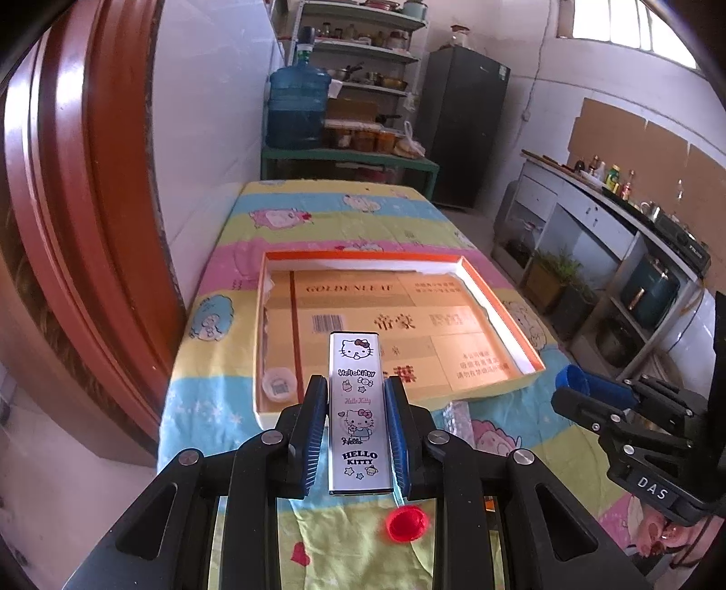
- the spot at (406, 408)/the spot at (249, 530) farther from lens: spot at (406, 408)
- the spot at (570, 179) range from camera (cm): 95.1
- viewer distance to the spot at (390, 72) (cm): 178.7
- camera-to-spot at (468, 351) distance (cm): 30.9
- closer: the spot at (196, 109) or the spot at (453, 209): spot at (196, 109)
